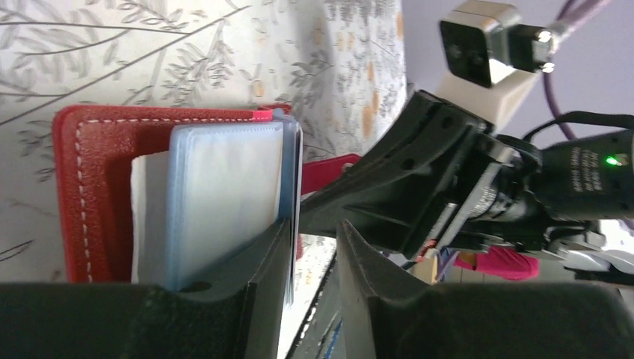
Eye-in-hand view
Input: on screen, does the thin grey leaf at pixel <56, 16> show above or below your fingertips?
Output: In the photo, the thin grey leaf at pixel <56, 16> is above the fingertips.
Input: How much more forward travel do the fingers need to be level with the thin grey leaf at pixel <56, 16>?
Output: 0.012 m ahead.
